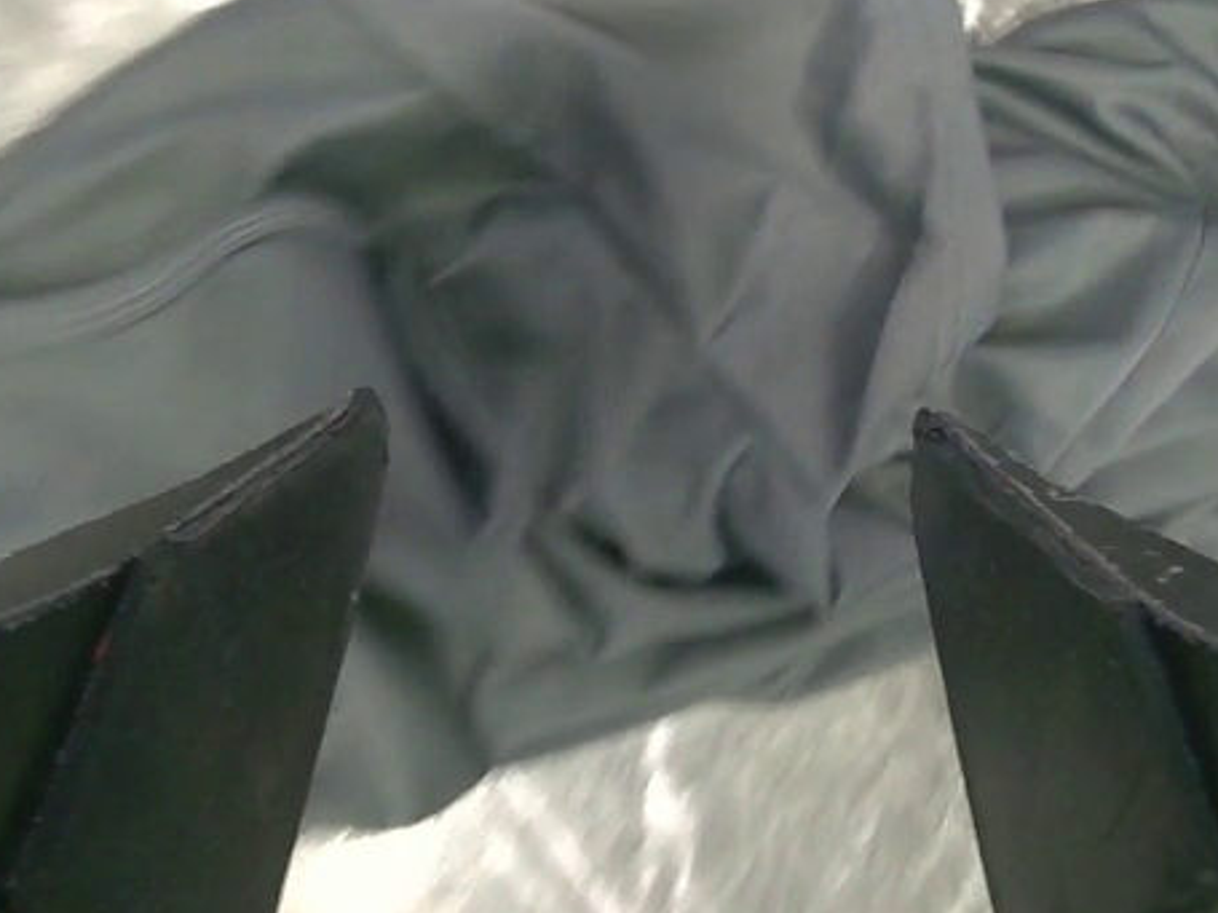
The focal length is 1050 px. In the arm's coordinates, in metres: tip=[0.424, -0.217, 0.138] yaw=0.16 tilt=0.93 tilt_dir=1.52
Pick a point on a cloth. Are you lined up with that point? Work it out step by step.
Cloth: pixel (651, 253)
Where the gripper would land if it went straight down: (549, 390)
Offset right in the image ≈ 0.023 m
Offset up in the image ≈ 0.033 m
Image right, in the arm's axes = (cos(yaw), sin(yaw)) = (cos(0.16), sin(0.16)) = (0.987, 0.159)
Image up, in the arm's axes = (-sin(yaw), cos(yaw)) = (-0.159, 0.987)
Move = offset right × image right + offset up × image up = 0.023 × (0.987, 0.159) + 0.033 × (-0.159, 0.987) = (0.017, 0.036) m
Goal = tip + move = (0.424, -0.217) + (0.017, 0.036) = (0.441, -0.181) m
Length of the move = √(0.017² + 0.036²) = 0.040 m
Lined up (within 0.02 m)? 0.040 ≥ 0.02, so no
